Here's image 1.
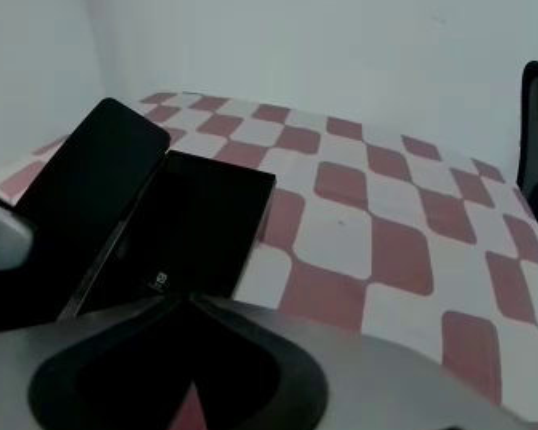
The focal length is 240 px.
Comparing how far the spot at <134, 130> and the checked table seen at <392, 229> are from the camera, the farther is the checked table seen at <392, 229>.
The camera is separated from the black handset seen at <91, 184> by 92 mm.
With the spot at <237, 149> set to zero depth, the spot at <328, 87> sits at 572 mm.
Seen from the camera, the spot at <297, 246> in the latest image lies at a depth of 238 mm.
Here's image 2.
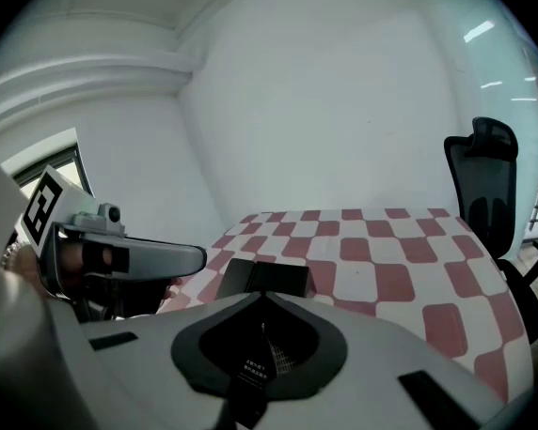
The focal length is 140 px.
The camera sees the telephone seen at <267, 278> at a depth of 166 mm.
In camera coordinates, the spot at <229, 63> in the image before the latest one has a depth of 924 mm.
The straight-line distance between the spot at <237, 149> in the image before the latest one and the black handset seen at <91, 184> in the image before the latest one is 269 mm.
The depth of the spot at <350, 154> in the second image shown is 819 mm.
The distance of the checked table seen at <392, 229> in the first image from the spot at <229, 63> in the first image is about 977 mm.
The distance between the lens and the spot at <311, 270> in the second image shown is 271 mm.
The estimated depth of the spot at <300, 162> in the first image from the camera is 340 mm.
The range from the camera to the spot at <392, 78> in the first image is 839 mm.
